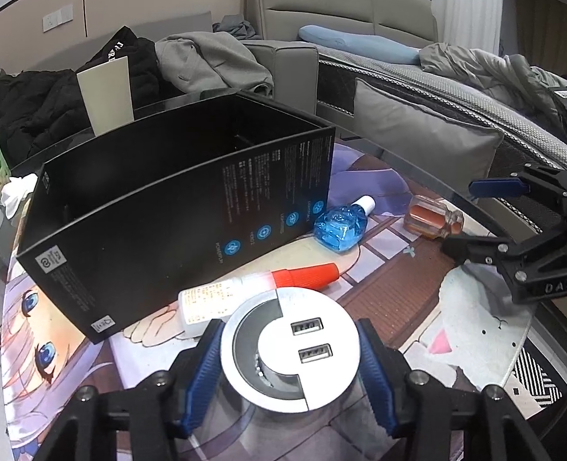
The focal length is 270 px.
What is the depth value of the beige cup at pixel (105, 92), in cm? The depth is 30.0 centimetres.
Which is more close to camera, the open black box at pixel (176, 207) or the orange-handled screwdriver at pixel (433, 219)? The nearer one is the open black box.
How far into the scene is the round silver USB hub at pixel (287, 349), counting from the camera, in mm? Somewhere near 102 millimetres.
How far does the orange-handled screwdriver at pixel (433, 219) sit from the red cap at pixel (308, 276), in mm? Best guess: 103 millimetres.
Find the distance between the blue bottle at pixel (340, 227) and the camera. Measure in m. About 0.173 metres.
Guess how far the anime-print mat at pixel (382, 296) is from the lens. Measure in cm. About 14.9 centimetres.
